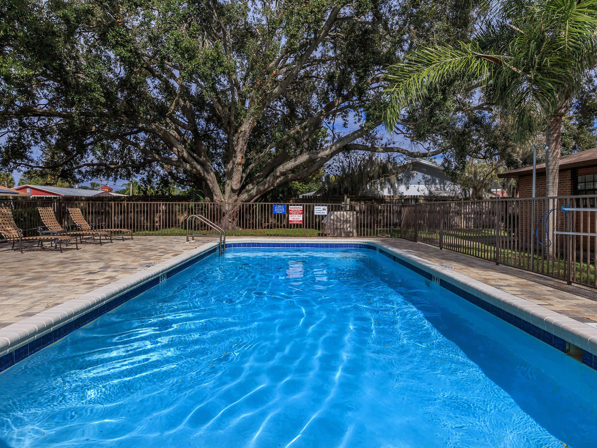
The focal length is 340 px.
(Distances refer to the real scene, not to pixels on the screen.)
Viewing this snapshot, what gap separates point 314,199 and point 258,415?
17941 mm

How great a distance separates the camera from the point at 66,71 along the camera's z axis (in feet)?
42.0

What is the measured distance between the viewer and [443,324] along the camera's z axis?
15.3 ft

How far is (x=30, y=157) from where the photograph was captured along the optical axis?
692 inches

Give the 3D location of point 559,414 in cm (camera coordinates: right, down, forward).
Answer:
(211, 154, 265)

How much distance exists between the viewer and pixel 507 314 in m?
4.02

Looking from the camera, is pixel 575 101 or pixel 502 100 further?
pixel 575 101

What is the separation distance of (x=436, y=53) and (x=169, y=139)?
41.5 ft

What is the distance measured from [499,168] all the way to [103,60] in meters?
24.4

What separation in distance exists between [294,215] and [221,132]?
9.18 m

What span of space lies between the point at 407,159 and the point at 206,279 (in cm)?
1734

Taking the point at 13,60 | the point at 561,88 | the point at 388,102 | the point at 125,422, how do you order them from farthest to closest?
the point at 13,60 → the point at 388,102 → the point at 561,88 → the point at 125,422

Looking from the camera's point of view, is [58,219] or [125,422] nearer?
[125,422]

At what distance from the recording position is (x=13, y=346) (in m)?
2.99

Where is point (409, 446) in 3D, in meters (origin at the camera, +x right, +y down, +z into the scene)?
(0.79, 1.59, 2.38)

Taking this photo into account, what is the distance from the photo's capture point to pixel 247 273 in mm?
8131

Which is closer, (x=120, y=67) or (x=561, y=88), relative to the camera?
(x=561, y=88)

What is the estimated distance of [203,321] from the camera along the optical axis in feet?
16.0

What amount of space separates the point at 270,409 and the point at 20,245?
29.7ft

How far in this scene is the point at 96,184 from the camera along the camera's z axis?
3696 centimetres

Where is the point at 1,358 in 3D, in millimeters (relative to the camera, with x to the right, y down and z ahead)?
(-2472, 1120, 2909)

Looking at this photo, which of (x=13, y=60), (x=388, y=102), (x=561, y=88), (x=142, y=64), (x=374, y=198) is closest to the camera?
(x=561, y=88)

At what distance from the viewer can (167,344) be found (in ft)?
13.3
